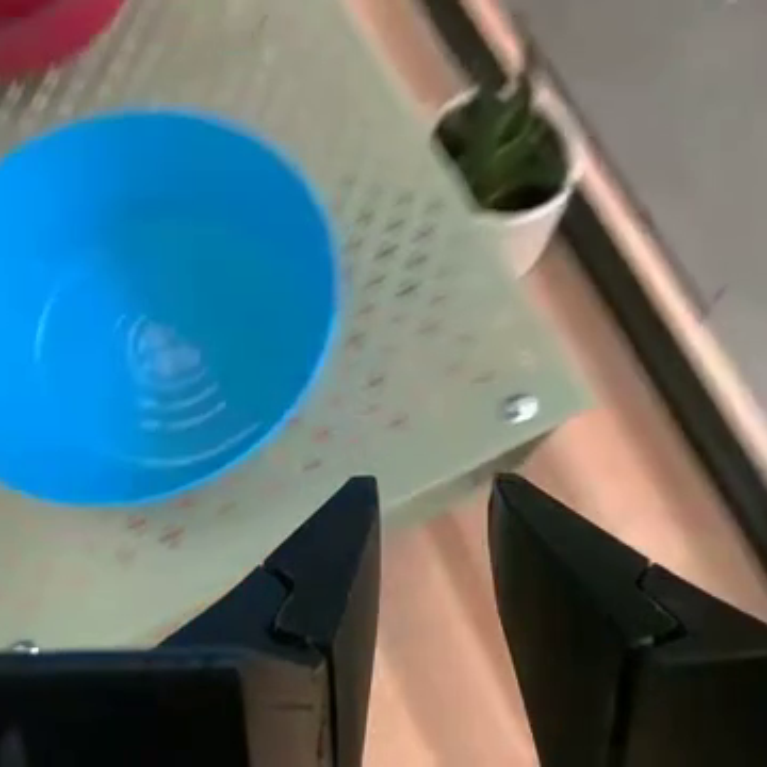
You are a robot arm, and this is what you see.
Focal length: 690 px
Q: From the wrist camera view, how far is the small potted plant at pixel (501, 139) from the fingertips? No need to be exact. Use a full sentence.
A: The gap between the jaw tips and the small potted plant at pixel (501, 139) is about 26 cm.
